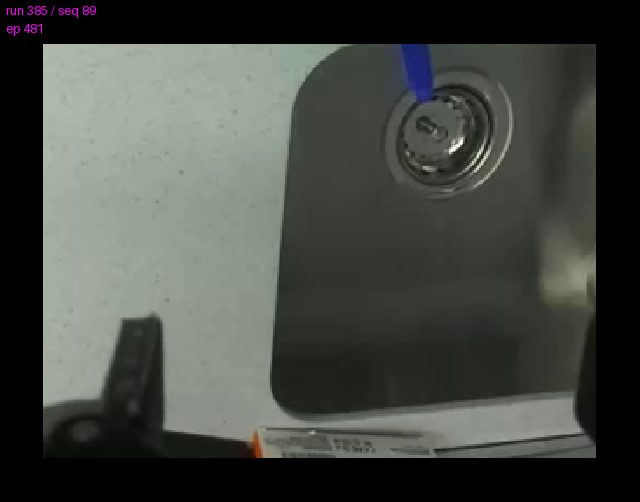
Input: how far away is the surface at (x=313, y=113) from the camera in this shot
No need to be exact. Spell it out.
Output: forty-nine centimetres
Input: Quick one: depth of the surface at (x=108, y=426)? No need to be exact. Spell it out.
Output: eleven centimetres
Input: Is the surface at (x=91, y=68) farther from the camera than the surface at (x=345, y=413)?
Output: no
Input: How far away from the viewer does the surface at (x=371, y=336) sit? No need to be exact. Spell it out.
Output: sixty-one centimetres
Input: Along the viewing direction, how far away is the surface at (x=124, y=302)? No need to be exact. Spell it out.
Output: forty-eight centimetres
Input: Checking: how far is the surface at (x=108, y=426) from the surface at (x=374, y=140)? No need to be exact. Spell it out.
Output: forty-six centimetres
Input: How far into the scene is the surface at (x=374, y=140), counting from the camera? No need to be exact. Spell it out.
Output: fifty-six centimetres
